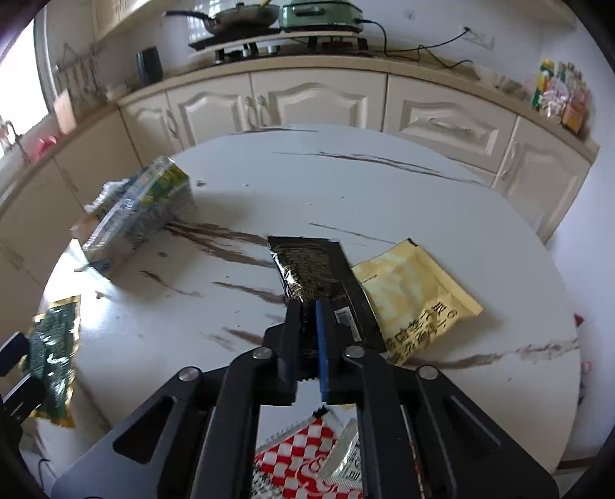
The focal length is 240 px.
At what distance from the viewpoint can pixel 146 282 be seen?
0.527 ft

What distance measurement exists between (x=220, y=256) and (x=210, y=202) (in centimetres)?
7.5

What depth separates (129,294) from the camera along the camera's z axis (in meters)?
0.153

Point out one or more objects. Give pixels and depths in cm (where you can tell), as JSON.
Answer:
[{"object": "white marble table", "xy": [346, 184], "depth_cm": 22.5}, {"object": "red-checked sachet", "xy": [296, 461]}, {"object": "yellow packet", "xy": [411, 292], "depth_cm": 13.8}]

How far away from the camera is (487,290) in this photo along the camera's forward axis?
0.456ft

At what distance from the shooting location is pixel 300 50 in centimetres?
63.8

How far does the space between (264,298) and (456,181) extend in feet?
0.795

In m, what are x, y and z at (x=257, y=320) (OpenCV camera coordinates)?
(-0.029, 0.045, 0.140)

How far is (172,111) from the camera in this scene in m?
0.753

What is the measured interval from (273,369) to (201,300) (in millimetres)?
97

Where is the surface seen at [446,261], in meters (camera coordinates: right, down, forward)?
(0.109, 0.011, 0.160)

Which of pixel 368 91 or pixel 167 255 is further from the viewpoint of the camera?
pixel 368 91

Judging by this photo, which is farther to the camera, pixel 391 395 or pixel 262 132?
pixel 262 132

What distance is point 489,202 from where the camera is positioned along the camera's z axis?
0.669ft

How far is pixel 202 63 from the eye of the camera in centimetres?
103.8

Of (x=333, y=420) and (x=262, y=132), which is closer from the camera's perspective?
(x=333, y=420)

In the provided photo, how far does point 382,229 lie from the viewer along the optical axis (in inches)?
7.24

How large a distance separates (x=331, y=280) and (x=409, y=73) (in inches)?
24.79
